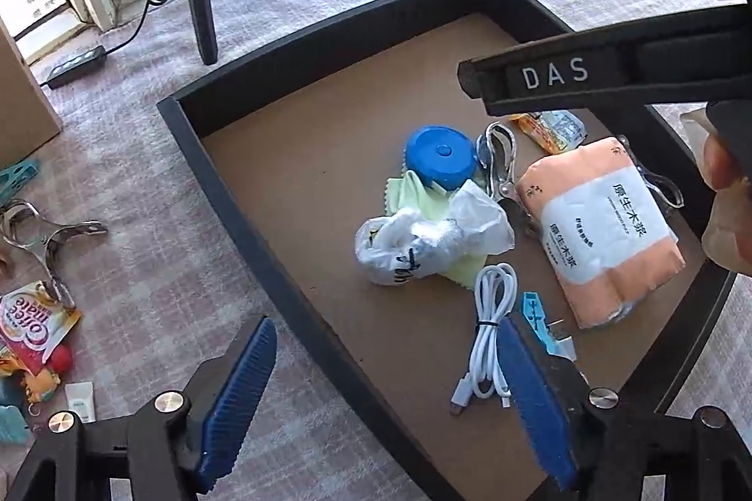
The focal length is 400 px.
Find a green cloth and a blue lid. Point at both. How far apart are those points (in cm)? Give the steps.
Green cloth: at (403, 192), depth ~ 25.4 cm
Blue lid: at (440, 153), depth ~ 26.5 cm
Gap across the image ~ 3.6 cm
Depth gap = 26.5 - 25.4 = 1.1 cm
Straight-line distance = sqrt(gap across the image**2 + depth gap**2) = sqrt(3.6**2 + 1.1**2) = 3.8 cm
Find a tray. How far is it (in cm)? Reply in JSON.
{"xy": [290, 138], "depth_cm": 27.6}
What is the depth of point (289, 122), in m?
0.282
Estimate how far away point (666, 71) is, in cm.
6.8
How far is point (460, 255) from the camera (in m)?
0.230
